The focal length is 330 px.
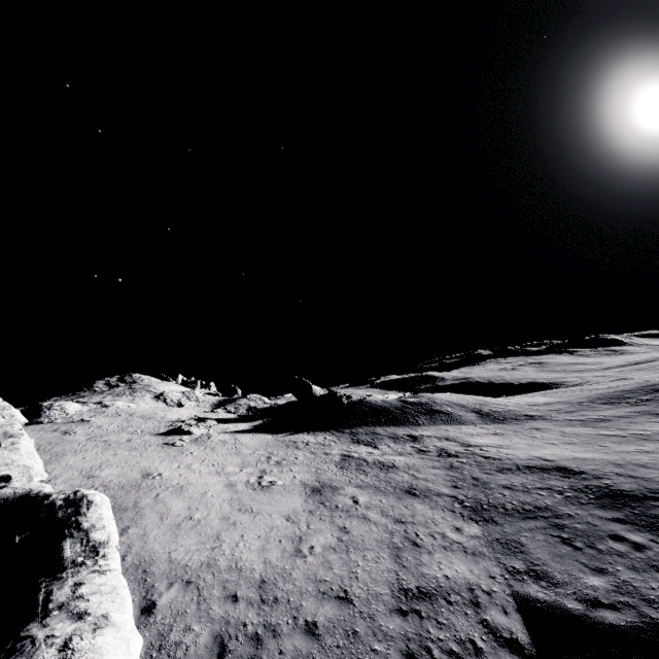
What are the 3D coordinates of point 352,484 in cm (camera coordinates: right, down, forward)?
(110, 737, 1567)

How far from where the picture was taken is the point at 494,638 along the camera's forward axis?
661 centimetres

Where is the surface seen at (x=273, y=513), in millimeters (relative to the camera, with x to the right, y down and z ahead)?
(-2181, 7143, 12805)

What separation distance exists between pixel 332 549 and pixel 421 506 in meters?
4.30

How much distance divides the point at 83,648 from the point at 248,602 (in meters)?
3.37

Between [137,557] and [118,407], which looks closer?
[137,557]

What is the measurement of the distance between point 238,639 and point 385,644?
3186 millimetres

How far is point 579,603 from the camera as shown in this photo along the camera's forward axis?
22.6ft

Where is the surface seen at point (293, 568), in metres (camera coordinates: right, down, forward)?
(-1.00, 6.75, 9.29)

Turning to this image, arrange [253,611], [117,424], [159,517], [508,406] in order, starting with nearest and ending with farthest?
[253,611] → [159,517] → [117,424] → [508,406]

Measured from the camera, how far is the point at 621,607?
6555mm

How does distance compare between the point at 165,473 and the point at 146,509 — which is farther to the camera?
the point at 165,473

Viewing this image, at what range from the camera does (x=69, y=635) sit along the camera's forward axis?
6.45m

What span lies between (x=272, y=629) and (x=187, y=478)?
1086cm

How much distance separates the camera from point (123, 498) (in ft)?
46.1

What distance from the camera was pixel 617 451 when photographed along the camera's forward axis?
51.5 ft

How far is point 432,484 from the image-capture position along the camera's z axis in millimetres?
14984

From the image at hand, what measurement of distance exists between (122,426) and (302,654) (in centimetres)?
2650

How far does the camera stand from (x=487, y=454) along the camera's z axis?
18.5m

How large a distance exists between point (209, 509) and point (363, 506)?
620 centimetres

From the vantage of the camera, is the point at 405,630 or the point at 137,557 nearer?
the point at 405,630

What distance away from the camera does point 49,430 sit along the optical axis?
25094mm

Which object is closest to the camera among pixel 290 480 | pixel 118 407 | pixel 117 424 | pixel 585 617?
pixel 585 617
